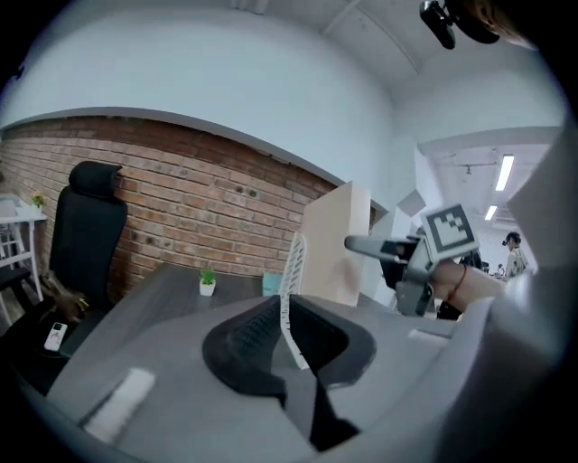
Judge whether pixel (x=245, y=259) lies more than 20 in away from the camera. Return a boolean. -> true
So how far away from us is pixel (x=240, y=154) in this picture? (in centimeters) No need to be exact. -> roughly 63 cm
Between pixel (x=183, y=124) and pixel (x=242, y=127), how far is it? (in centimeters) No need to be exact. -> roughly 29 cm
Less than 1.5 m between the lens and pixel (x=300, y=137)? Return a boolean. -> true
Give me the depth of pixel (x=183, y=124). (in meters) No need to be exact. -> roughly 0.44 m
